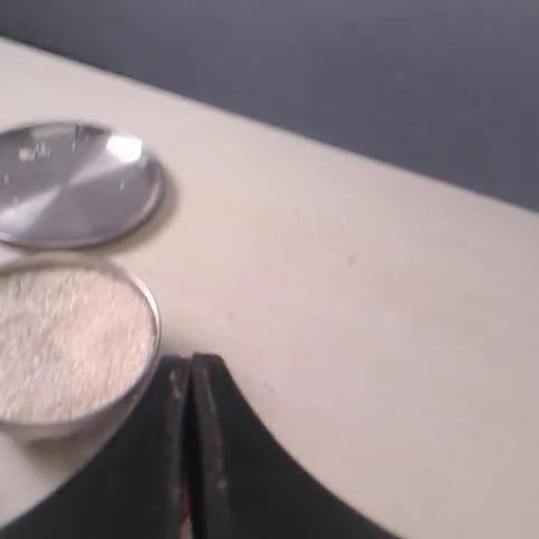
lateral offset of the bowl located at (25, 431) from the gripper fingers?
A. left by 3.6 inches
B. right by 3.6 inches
A. left by 3.6 inches
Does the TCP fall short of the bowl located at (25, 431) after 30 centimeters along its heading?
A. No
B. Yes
A. No
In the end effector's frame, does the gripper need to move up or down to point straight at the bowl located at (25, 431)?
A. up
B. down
B. down
